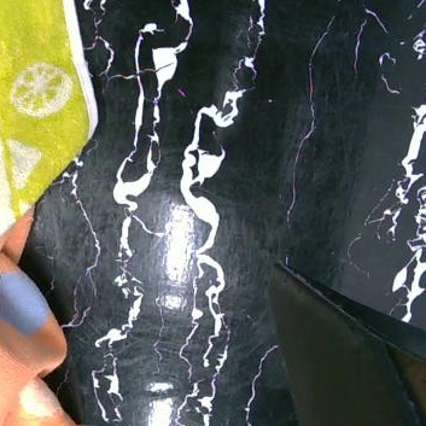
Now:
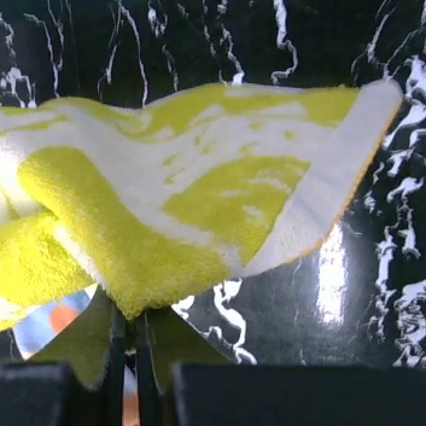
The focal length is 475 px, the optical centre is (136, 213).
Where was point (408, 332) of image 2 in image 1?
[425, 231]
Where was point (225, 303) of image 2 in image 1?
[194, 188]
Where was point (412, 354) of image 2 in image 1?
[422, 259]
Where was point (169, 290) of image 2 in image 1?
moved
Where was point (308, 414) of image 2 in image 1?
on the gripper
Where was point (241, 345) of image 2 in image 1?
[208, 251]
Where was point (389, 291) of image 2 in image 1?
[414, 175]
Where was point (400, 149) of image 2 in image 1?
out of view
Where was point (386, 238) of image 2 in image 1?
out of view
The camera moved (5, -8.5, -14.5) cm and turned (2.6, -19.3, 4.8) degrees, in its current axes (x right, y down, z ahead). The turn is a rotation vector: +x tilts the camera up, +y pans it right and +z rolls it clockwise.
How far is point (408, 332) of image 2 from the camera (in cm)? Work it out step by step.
Match in image 1: (425, 231)
Lens distortion: small
Without the rotation = (425, 231) rotated by (-2.6, 19.3, -4.8) degrees = (717, 222)
Shift in x = 717 - 408 = 309 px
Pixels from centre = 717 - 136 = 581 px
Depth = (focal length * move right - pixels from centre * move ahead) / shift = (475 * 5 - 581 * (-14.5)) / 309 = (2375 - (-8424.5)) / 309 = 10799.5 / 309 = 34.9 cm
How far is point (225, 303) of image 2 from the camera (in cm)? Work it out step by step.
Match in image 1: (194, 188)
Lens distortion: small
Without the rotation = (194, 188) rotated by (-2.6, 19.3, -4.8) degrees = (368, 196)
Shift in x = 368 - 225 = 143 px
Pixels from centre = 368 - 136 = 232 px
Depth = (focal length * move right - pixels from centre * move ahead) / shift = (475 * 5 - 232 * (-14.5)) / 143 = (2375 - (-3364)) / 143 = 5739 / 143 = 40.1 cm
